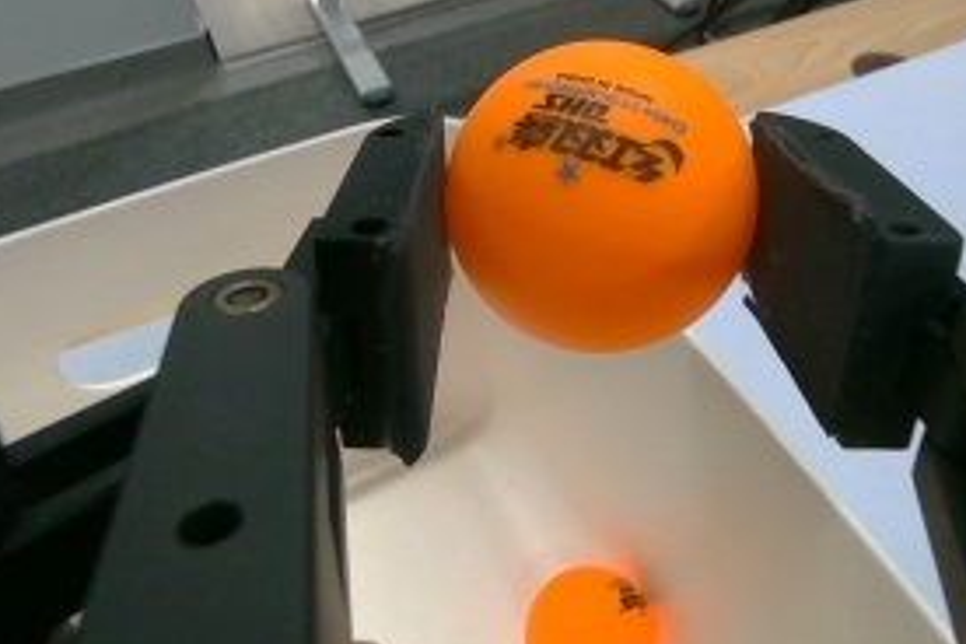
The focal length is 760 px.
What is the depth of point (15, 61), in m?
1.430
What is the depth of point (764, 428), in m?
0.143
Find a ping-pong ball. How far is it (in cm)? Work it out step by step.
Location: (593, 621)
Opposite edges: (530, 614), (652, 614)
Size in pixels = 652 - 530 = 122 px
True size ≈ 3.7 cm
Depth = focal length * true size / size in pixels = 760 * 3.7 / 122 = 23.0 cm
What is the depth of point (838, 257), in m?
0.085
